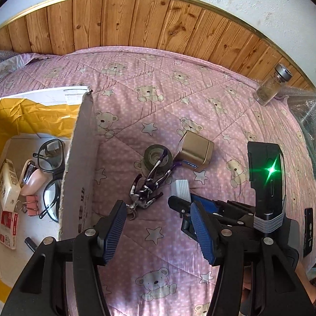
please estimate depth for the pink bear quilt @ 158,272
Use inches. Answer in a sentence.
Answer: The distance between the lens and the pink bear quilt @ 158,272 is 7.0 in.
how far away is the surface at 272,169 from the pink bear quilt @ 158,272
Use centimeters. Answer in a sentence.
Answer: The straight-line distance between the pink bear quilt @ 158,272 and the surface at 272,169 is 20.6 cm.
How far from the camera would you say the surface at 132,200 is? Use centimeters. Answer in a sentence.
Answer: The camera sees the surface at 132,200 at a depth of 21.1 cm.
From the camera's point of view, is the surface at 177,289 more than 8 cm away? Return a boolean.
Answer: true
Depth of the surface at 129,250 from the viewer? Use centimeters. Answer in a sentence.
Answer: Measured from the camera, the surface at 129,250 is 18.5 cm away.
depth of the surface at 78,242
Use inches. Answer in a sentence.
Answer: The camera sees the surface at 78,242 at a depth of 2.5 in.
